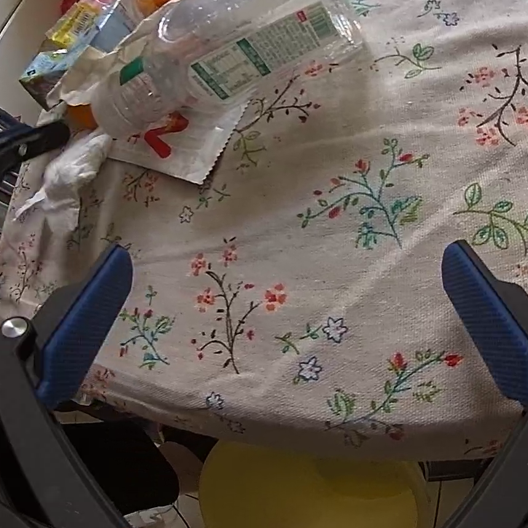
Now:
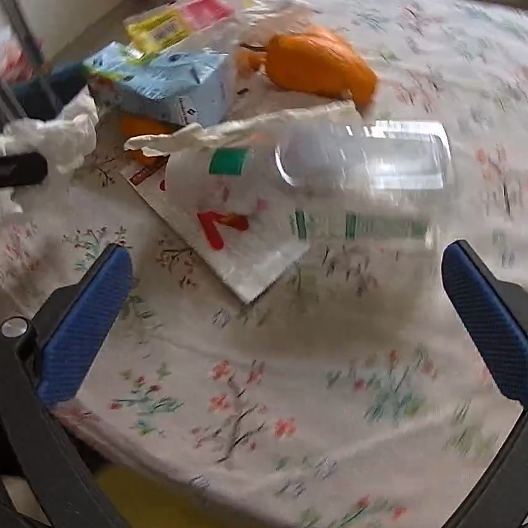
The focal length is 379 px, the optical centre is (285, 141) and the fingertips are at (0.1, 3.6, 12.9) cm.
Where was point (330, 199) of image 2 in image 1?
[217, 38]
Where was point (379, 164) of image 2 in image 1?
out of view
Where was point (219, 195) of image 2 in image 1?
[147, 106]
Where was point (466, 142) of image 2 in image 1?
out of view
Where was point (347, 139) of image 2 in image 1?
out of view
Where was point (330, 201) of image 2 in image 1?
[219, 41]
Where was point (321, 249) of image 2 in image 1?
[255, 103]
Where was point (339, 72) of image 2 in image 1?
out of view
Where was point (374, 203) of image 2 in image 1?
[258, 20]
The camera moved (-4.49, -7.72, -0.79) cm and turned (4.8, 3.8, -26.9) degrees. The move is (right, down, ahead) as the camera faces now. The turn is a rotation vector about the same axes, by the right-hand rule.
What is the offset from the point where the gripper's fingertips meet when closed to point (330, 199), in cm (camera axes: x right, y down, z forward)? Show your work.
In image 1: (217, 38)
Lens distortion: small
Corrected for the turn = (217, 38) rotated by (-4.8, -3.8, 26.9) degrees = (240, 45)
Shift in y = 45 - 199 = -154 px
Pixels from centre = 45 - 141 = -96 px
Depth = (focal length × move down - pixels from centre × move ahead) / shift = (379 × (-7.72) - (-96) × (-0.79)) / (-154) = (-2925.88 - 75.84) / (-154) = -3001.72 / (-154) = 19.5 cm
Right of the camera = (x - centre x) × depth / focal length = (330 - 285) × 19.5 / 379 = 2.3 cm
Down from the camera = (y - centre y) × depth / focal length = (199 - 141) × 19.5 / 379 = 3.0 cm
Offset = (right, down, depth) - fingertips = (2.3, 3.0, 19.5) - (0.1, 3.6, 12.9) = (2.2, -0.6, 6.6) cm
Would the fingertips close on that exact spot? no
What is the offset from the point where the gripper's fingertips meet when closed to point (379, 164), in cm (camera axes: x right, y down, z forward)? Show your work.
In image 1: out of view, so can't triangulate
Estimated depth ≈ 19.1 cm
Right of the camera = (x - centre x) × depth / focal length = (379 - 285) × 19.1 / 379 = 4.7 cm
Down from the camera = (y - centre y) × depth / focal length = (164 - 141) × 19.1 / 379 = 1.2 cm
Offset = (right, down, depth) - fingertips = (4.7, 1.2, 19.1) - (0.1, 3.6, 12.9) = (4.6, -2.4, 6.2) cm
Would the fingertips close on that exact spot? no
